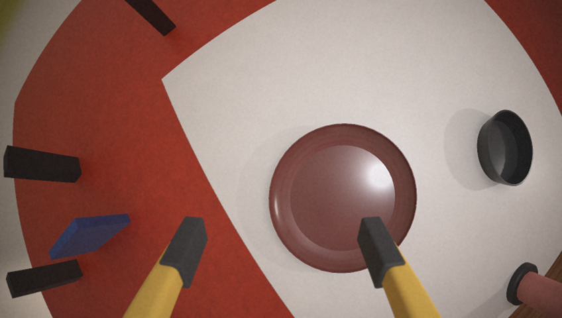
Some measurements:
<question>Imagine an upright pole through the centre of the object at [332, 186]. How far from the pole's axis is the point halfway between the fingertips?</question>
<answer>Roughly 0.048 m.</answer>
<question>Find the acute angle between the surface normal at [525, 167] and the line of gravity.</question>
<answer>Roughly 81 degrees.</answer>
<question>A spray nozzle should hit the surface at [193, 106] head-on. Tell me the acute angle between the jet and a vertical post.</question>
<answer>Roughly 0 degrees.</answer>
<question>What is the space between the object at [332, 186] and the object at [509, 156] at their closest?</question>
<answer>Roughly 0.138 m.</answer>
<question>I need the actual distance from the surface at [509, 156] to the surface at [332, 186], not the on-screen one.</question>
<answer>Roughly 0.346 m.</answer>
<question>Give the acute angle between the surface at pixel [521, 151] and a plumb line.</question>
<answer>Roughly 11 degrees.</answer>
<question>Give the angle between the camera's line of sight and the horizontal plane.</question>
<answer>Roughly 78 degrees.</answer>
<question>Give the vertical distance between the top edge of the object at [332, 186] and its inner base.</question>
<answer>Roughly 0.021 m.</answer>
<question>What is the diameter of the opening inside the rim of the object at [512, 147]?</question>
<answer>Roughly 0.121 m.</answer>
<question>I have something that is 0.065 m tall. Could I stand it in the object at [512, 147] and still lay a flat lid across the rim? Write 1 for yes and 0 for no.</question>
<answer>0</answer>
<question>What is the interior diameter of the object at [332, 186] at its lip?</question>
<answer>Roughly 0.210 m.</answer>
